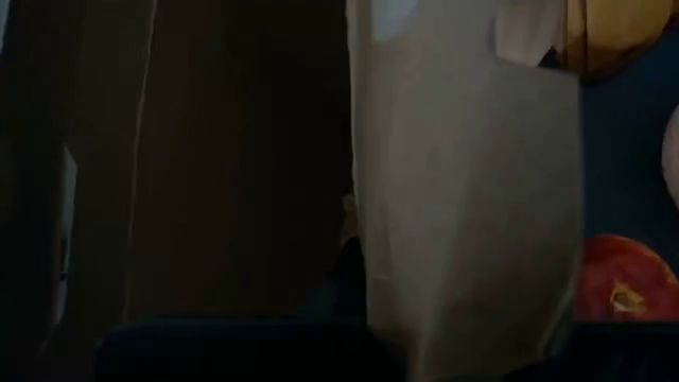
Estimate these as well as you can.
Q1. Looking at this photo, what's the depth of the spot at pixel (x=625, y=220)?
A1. The spot at pixel (x=625, y=220) sits about 0.283 meters away.

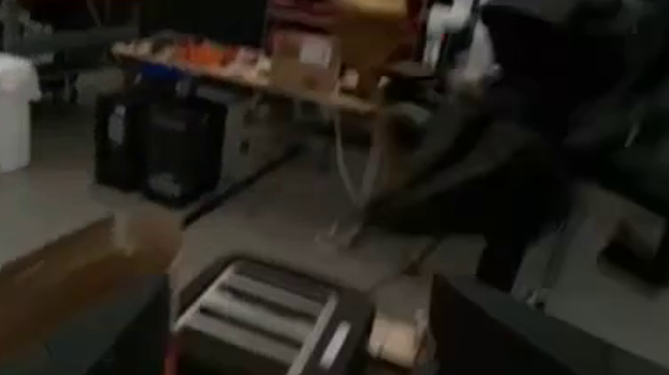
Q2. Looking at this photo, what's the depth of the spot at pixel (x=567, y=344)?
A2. The spot at pixel (x=567, y=344) sits about 0.079 meters away.

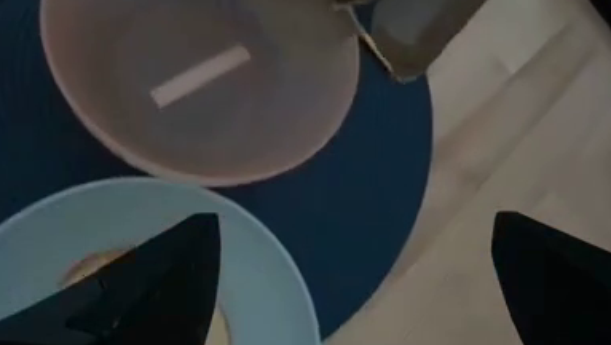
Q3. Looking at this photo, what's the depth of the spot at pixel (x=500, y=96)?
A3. The spot at pixel (x=500, y=96) sits about 0.444 meters away.

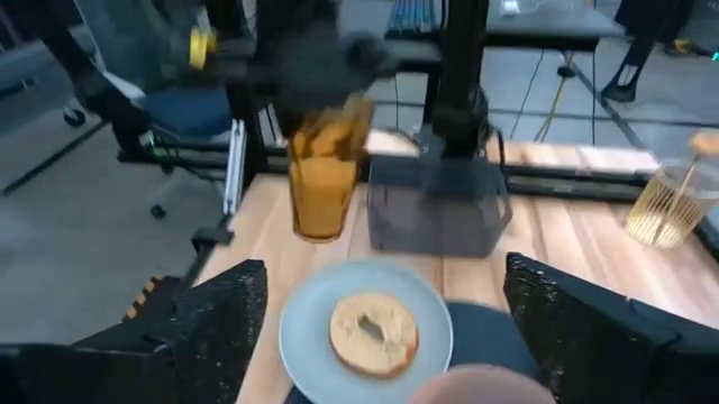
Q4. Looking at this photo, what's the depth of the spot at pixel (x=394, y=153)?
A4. The spot at pixel (x=394, y=153) sits about 0.727 meters away.

